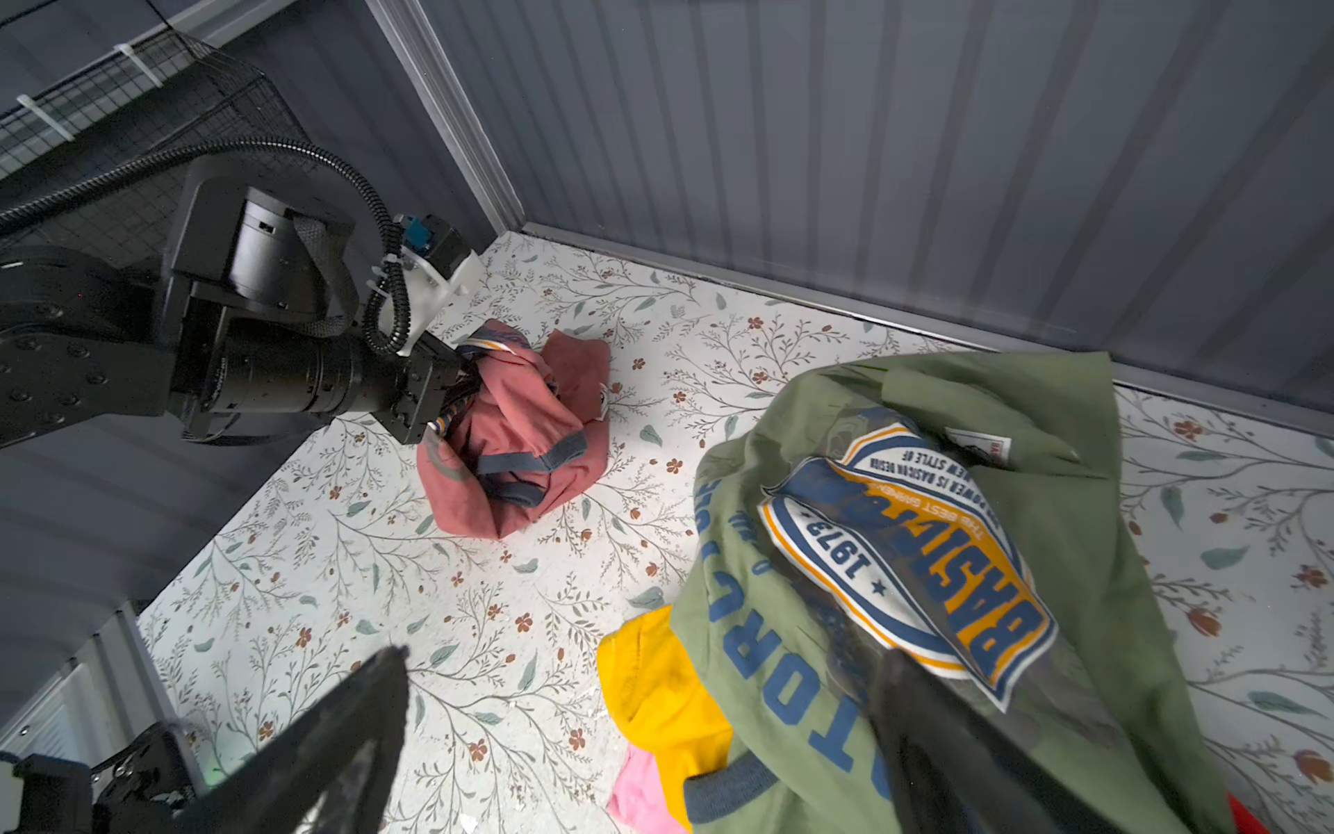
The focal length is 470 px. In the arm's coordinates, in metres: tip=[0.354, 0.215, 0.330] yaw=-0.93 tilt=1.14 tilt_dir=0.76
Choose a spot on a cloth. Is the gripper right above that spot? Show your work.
Cloth: at (507, 459)
Where the gripper would land: (731, 744)
Error right in the picture ≈ -0.175 m
Error up in the picture ≈ 0.203 m
Picture right, in the arm's axes = (cos(yaw), sin(yaw)) = (cos(-0.93), sin(-0.93)) = (0.598, -0.802)
Picture up, in the arm's axes = (-sin(yaw), cos(yaw)) = (0.802, 0.598)
Move = error right × picture right + error up × picture up = -0.175 × (0.598, -0.802) + 0.203 × (0.802, 0.598) = (0.058, 0.262) m
Target = tip + move = (0.354, 0.215) + (0.058, 0.262) = (0.412, 0.477) m
Distance to move = √(0.058² + 0.262²) = 0.268 m
Lined up (within 0.02 m)? 0.268 ≥ 0.02, so no
